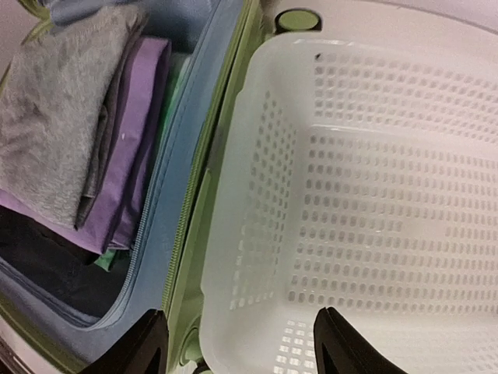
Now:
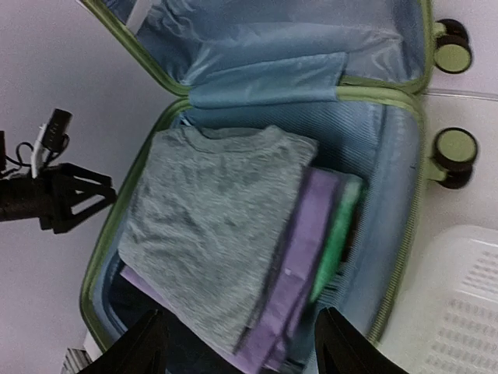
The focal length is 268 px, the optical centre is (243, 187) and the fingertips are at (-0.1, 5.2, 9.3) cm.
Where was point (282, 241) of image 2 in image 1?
[112, 100]
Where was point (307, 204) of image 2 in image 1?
[137, 65]
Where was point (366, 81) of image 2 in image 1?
out of view
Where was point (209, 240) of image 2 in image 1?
[52, 122]
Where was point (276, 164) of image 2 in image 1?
[106, 30]
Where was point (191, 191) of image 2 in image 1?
[39, 84]
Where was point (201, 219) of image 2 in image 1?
[46, 106]
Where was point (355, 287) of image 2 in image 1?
[181, 128]
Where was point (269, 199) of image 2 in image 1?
[98, 60]
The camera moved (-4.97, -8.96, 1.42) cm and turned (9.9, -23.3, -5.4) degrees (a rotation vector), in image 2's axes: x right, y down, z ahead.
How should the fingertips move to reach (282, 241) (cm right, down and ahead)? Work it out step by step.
In image 1: (112, 100)
Lens distortion: too large to triangulate
Depth by eye ~ 22.3 cm
Right of the camera = (x - centre x) * depth / focal length = (282 - 243) * 22.3 / 268 = 3.2 cm
Down from the camera = (y - centre y) * depth / focal length = (241 - 187) * 22.3 / 268 = 4.5 cm
Offset = (right, down, depth) - fingertips = (3.2, 4.5, 22.3) - (-0.1, 5.2, 9.3) = (3.3, -0.7, 13.0) cm
Is that point where the fingertips would close? no
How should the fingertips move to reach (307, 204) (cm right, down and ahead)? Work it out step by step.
In image 1: (137, 65)
Lens distortion: too large to triangulate
Depth by eye ~ 23.1 cm
Right of the camera ~ 5.7 cm
Down from the camera ~ 1.5 cm
Offset = (right, down, depth) - fingertips = (5.7, 1.5, 23.1) - (-0.1, 5.2, 9.3) = (5.8, -3.7, 13.8) cm
Is that point where the fingertips would close? no
